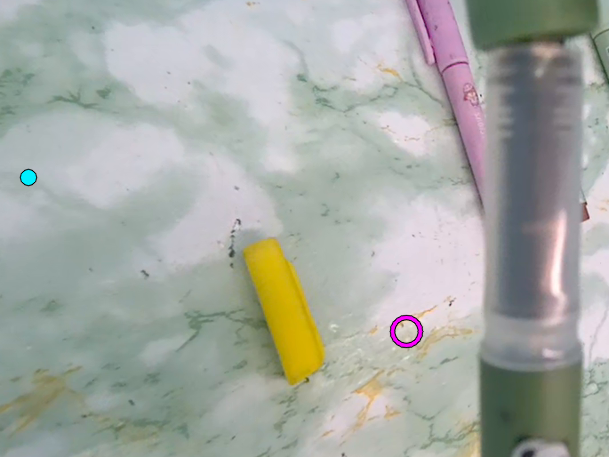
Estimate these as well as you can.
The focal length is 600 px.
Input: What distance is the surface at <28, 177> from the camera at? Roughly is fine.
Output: 19 centimeters.
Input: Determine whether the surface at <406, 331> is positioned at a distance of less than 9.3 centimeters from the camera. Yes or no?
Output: No.
